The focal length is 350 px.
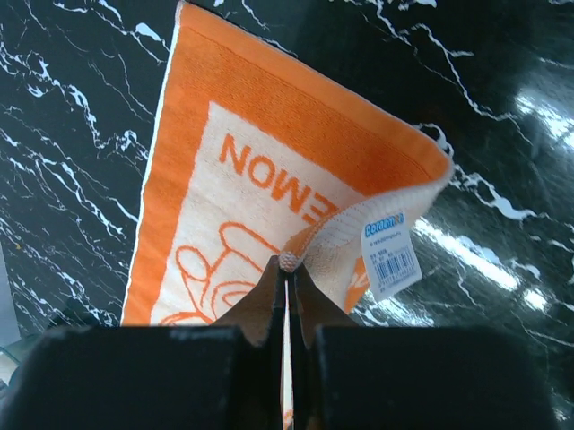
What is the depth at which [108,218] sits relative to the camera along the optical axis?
16.49 inches

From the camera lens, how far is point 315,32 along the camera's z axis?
8.44 inches

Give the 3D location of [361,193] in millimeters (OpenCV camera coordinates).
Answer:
(49, -17, 242)

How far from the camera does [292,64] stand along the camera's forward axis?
0.744ft

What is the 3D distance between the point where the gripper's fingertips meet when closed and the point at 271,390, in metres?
0.09

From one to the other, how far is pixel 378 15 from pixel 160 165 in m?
0.23

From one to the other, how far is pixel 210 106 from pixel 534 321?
0.27 metres

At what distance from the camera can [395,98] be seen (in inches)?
8.24

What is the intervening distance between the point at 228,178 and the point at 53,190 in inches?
11.91

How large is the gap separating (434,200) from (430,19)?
0.340 feet

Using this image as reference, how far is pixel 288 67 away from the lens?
0.752 ft

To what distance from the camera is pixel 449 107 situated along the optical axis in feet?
0.65

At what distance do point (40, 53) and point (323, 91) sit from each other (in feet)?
1.01

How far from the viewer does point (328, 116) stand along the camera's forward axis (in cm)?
23.0

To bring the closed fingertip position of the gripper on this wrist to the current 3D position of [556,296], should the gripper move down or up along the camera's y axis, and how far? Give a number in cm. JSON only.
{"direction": "down", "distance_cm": 2.8}

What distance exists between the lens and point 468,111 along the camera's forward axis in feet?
0.64

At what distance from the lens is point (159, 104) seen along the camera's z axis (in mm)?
300

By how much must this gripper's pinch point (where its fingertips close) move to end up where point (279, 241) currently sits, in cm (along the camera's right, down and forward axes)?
(-0.8, 0.0, 14.8)

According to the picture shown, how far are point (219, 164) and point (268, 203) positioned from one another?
0.175ft

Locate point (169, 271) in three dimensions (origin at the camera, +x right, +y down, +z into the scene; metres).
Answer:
(-0.137, 0.060, 0.394)

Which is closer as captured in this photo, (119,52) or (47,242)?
(119,52)

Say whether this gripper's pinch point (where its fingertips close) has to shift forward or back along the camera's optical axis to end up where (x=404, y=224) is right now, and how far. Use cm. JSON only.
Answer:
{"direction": "forward", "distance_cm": 5.0}

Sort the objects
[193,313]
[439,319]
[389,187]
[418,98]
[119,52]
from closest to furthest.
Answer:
[418,98], [389,187], [439,319], [119,52], [193,313]

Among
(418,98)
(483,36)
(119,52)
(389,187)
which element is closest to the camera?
(483,36)

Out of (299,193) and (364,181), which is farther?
(299,193)

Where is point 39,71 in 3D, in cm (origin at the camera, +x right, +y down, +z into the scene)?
(-26.1, -15.4, 36.1)

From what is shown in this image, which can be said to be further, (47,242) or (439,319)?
(47,242)
